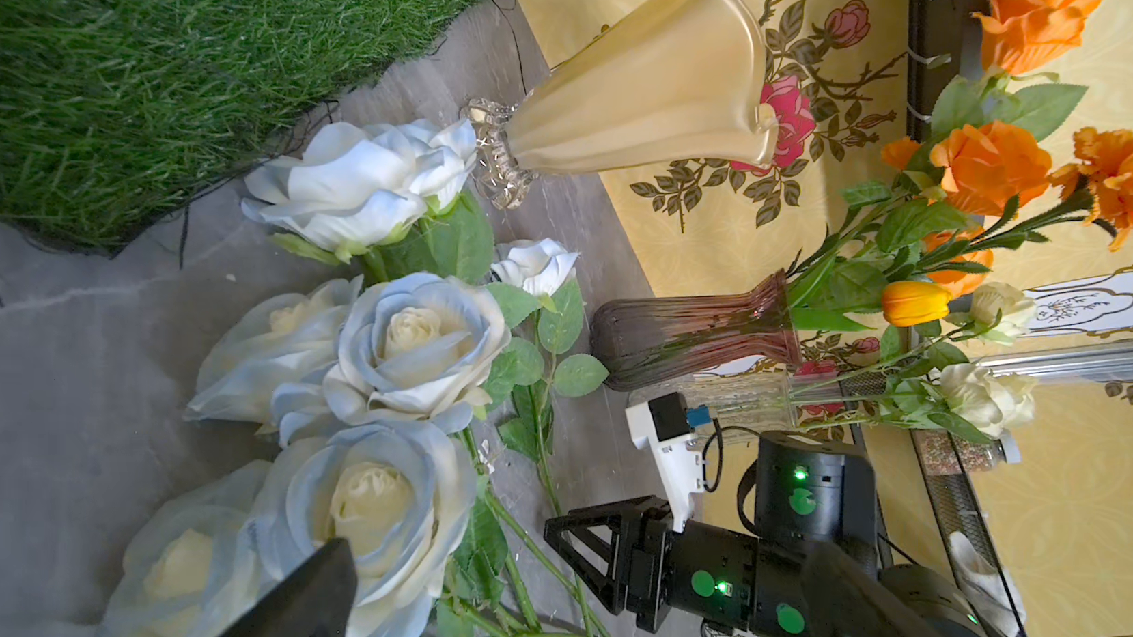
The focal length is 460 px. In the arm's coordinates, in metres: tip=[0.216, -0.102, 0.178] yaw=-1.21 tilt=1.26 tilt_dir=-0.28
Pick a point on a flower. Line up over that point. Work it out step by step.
Flower: pixel (1034, 24)
Where the gripper would land: (243, 548)
Offset right in the picture ≈ 0.241 m
Offset up in the picture ≈ 0.290 m
Picture right, in the arm's axes = (cos(yaw), sin(yaw)) = (cos(-1.21), sin(-1.21)) = (0.353, -0.936)
Picture up, in the arm's axes = (-sin(yaw), cos(yaw)) = (0.936, 0.353)
Move = offset right × picture right + offset up × picture up = 0.241 × (0.353, -0.936) + 0.290 × (0.936, 0.353) = (0.357, -0.123) m
Goal = tip + move = (0.216, -0.102) + (0.357, -0.123) = (0.573, -0.225) m
Distance to move = √(0.357² + (-0.123)²) = 0.378 m
Lined up before moving (within 0.02 m)? 0.378 ≥ 0.02, so no
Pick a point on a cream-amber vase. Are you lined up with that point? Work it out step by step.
Cream-amber vase: pixel (657, 95)
Where the gripper would land: (243, 548)
Offset right in the picture ≈ 0.136 m
Offset up in the picture ≈ 0.249 m
Picture right, in the arm's axes = (cos(yaw), sin(yaw)) = (cos(-1.21), sin(-1.21)) = (0.353, -0.936)
Picture up, in the arm's axes = (-sin(yaw), cos(yaw)) = (0.936, 0.353)
Move = offset right × picture right + offset up × picture up = 0.136 × (0.353, -0.936) + 0.249 × (0.936, 0.353) = (0.281, -0.039) m
Goal = tip + move = (0.216, -0.102) + (0.281, -0.039) = (0.497, -0.141) m
Distance to move = √(0.281² + (-0.039)²) = 0.284 m
Lined up (within 0.02 m)? 0.284 ≥ 0.02, so no
